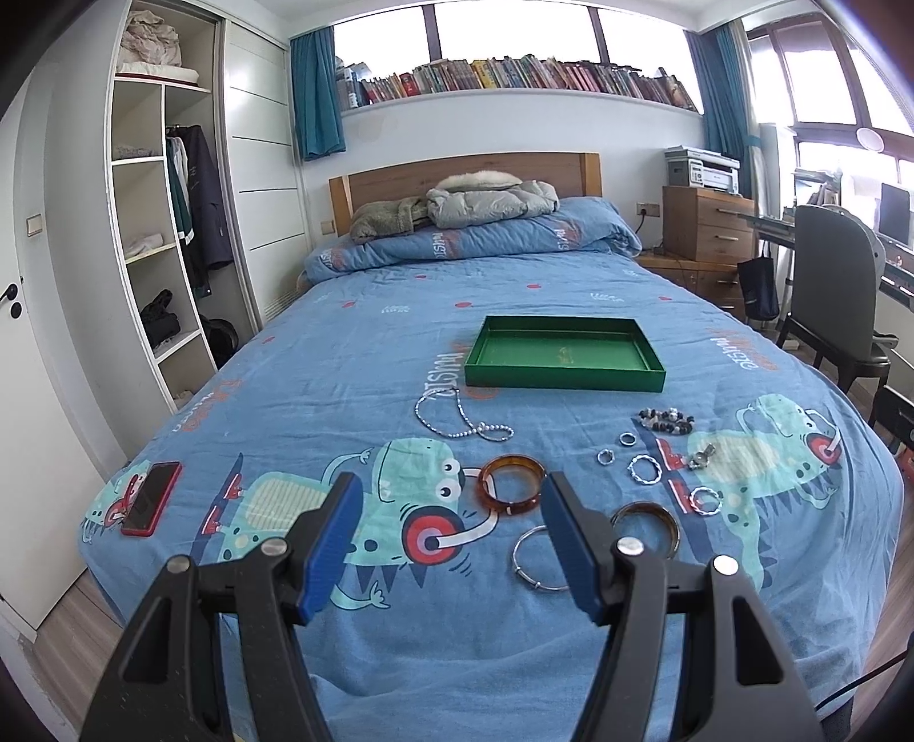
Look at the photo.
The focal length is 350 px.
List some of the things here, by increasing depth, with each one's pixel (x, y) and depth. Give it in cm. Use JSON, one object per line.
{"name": "brown bangle", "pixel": [661, 513], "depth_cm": 28.3}
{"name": "brown bangle", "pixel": [529, 463], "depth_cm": 37.5}
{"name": "green tray", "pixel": [614, 354], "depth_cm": 56.5}
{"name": "white printer", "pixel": [687, 166], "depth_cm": 135.1}
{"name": "gray blanket", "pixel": [447, 209], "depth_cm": 138.5}
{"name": "gray blanket", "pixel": [372, 220], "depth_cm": 142.2}

